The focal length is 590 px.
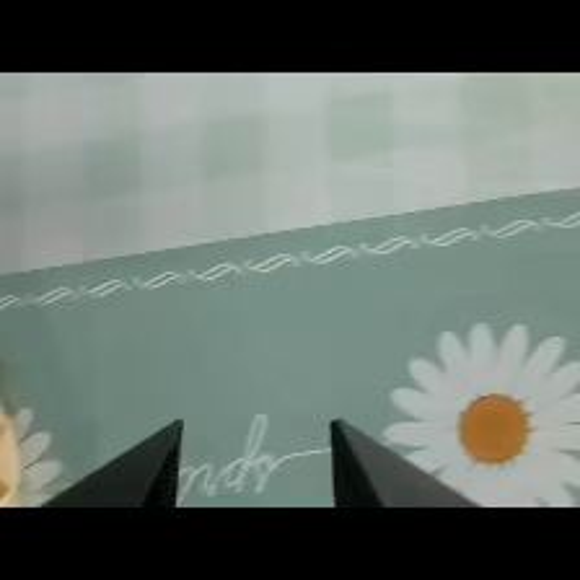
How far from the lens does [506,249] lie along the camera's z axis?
355mm

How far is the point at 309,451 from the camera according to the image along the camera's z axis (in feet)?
1.140

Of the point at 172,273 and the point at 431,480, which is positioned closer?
the point at 431,480

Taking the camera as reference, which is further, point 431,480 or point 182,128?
point 182,128

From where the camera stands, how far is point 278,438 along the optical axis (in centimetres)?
35.1

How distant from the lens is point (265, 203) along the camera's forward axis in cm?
37.5

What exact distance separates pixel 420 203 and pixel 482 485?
0.561 feet

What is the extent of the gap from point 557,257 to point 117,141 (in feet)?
0.943

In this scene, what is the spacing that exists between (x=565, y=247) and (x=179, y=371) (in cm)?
24.2

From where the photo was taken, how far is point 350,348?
13.93 inches

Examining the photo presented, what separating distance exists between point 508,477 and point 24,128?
38.4cm

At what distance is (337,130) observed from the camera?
0.377m

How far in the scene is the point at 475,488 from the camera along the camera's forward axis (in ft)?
1.121

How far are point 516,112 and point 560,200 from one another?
61 millimetres

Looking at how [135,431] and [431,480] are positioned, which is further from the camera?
[135,431]

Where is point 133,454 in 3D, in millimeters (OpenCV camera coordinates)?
(-32, 36, 162)

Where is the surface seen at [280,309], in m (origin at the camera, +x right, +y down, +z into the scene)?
(0.018, -0.008, 0.364)

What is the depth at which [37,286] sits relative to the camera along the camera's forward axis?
15.45 inches

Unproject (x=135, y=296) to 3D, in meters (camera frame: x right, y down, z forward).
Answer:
(-0.074, -0.017, 0.380)

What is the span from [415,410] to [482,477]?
0.053 meters

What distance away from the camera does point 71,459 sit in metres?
0.368
